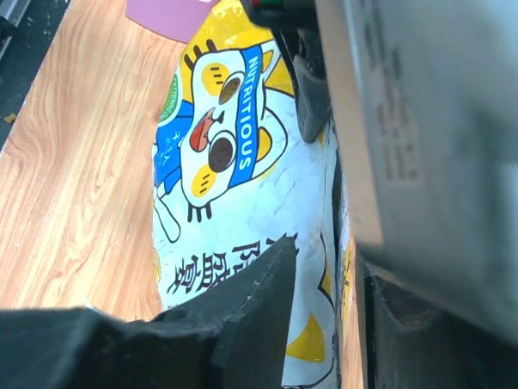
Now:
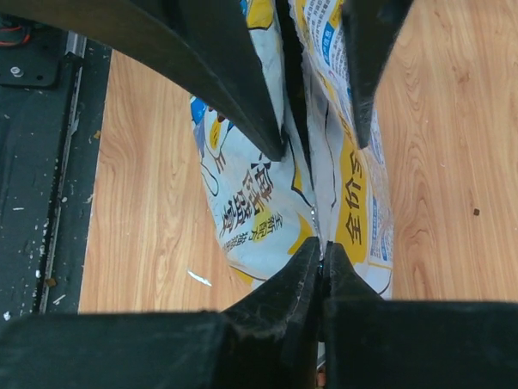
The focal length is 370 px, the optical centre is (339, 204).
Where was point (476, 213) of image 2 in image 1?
hidden
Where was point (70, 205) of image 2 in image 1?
out of view
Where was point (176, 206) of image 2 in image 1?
[90, 224]
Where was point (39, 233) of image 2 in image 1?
out of view
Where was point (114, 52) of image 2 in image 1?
[61, 31]
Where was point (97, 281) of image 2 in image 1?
out of view
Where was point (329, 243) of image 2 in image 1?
moved
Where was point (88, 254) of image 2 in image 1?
out of view
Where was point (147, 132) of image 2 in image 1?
[77, 131]
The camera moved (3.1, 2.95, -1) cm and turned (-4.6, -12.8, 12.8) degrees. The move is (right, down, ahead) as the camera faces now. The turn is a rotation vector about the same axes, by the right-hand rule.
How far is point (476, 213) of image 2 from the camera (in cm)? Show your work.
In image 1: hidden, so can't triangulate
Estimated depth: about 47.3 cm
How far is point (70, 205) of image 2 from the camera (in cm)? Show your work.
In image 1: out of view, so can't triangulate
Estimated depth: about 40.0 cm
